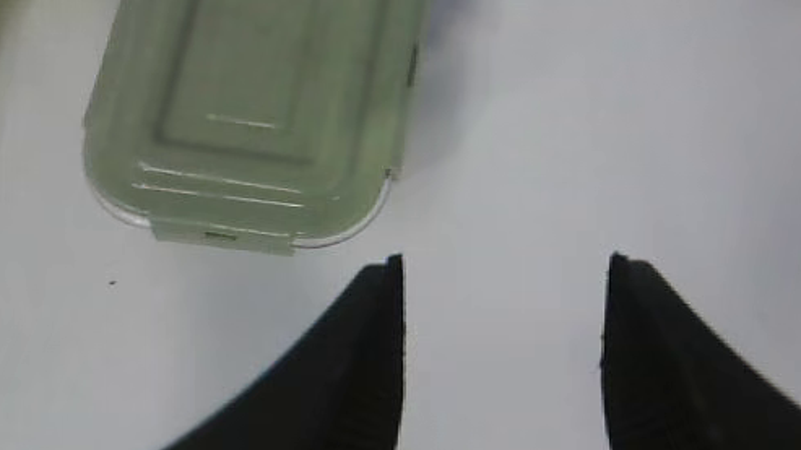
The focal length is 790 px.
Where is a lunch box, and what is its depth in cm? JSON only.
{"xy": [255, 49], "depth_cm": 27.8}
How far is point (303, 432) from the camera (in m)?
0.075
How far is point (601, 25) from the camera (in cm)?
37.2
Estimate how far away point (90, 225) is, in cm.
31.0
